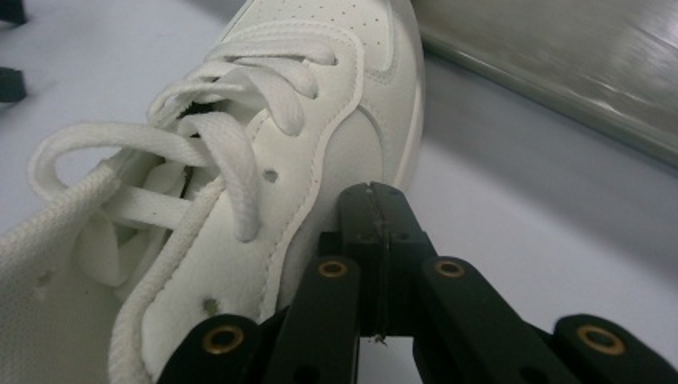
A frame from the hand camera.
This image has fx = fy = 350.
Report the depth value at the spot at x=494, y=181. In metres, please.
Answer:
0.156 meters
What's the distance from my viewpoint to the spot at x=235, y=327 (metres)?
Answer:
0.059 meters
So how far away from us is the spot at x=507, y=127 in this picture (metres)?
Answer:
0.164 meters
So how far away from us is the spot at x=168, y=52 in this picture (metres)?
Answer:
0.229 meters
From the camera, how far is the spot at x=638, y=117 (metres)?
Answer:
0.150 meters
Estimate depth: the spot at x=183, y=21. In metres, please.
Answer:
0.237 meters
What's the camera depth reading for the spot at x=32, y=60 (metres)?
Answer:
0.254 meters
